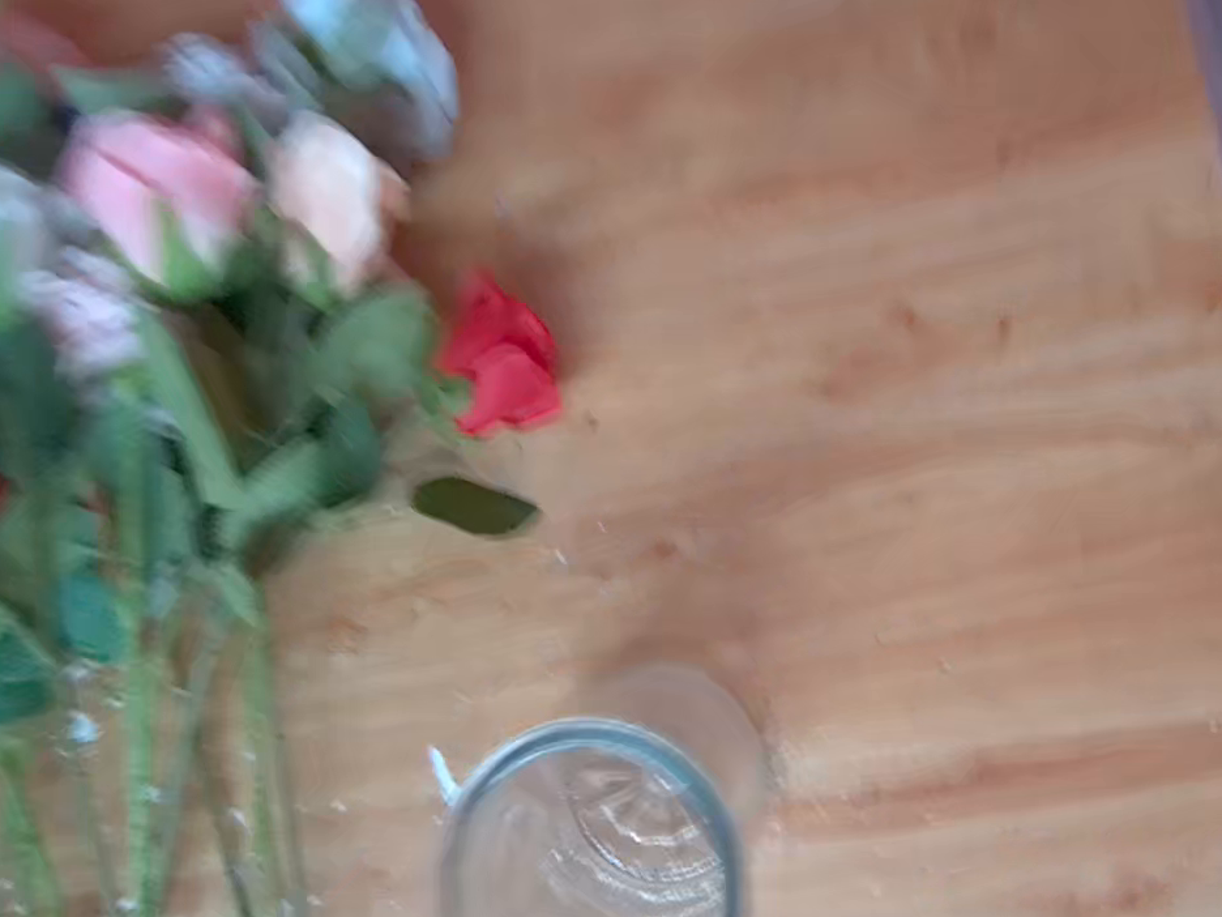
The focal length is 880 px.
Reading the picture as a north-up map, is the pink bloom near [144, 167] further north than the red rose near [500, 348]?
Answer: Yes.
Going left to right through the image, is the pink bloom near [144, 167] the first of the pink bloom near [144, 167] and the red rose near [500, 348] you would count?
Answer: Yes.
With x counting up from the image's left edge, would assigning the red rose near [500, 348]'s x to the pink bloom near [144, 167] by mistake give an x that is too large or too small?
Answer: Too large.
